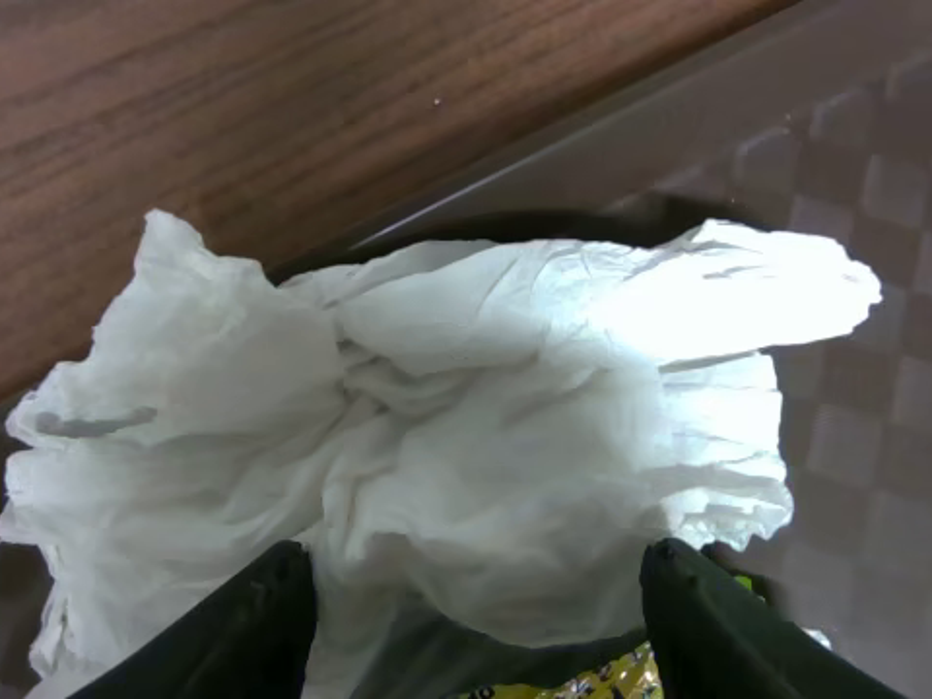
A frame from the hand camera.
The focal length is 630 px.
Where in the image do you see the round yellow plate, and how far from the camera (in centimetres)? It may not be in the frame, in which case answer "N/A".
N/A
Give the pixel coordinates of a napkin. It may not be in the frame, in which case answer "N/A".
<428, 406>
